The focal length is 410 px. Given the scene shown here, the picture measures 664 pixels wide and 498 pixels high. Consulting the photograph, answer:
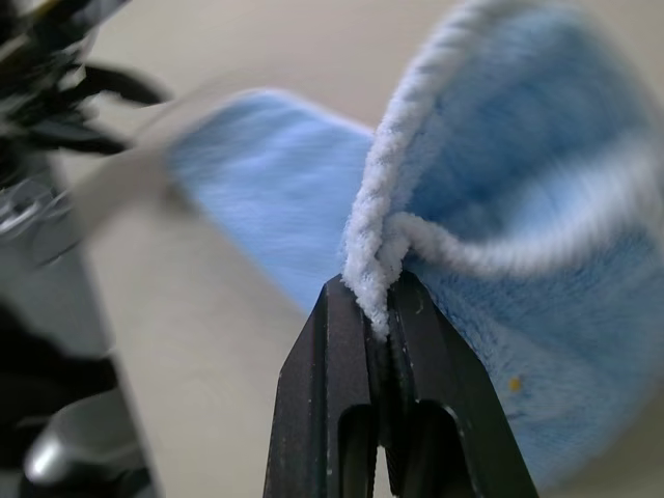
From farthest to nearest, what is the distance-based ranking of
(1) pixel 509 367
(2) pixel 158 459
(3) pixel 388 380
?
(2) pixel 158 459, (1) pixel 509 367, (3) pixel 388 380

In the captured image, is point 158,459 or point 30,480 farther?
point 30,480

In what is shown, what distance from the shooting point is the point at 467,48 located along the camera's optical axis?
0.075 m

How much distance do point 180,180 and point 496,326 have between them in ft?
0.889

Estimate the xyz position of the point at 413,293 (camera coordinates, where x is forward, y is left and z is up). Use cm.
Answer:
(7.4, -1.6, -0.8)

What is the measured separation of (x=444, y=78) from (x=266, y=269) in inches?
6.68

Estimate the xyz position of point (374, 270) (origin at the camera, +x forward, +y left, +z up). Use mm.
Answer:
(75, -9, -4)

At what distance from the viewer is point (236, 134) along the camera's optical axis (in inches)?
11.80

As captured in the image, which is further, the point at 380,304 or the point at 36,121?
the point at 36,121

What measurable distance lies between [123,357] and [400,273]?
0.765 ft

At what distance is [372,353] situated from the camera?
6.8 centimetres

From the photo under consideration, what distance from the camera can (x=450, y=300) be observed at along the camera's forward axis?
0.289 ft

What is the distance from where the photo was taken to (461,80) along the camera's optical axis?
0.259 ft

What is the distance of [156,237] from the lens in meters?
0.288

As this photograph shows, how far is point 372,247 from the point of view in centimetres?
7.5

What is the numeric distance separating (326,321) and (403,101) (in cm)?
4.2

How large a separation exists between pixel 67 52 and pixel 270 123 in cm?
14.6

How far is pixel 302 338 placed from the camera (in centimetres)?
6.9

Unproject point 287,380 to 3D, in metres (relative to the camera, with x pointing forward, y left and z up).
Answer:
(0.065, 0.006, -0.021)

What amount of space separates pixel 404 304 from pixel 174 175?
0.925ft

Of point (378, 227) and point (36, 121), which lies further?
point (36, 121)

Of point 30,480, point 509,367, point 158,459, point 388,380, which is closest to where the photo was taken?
point 388,380

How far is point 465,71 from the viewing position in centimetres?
7.8
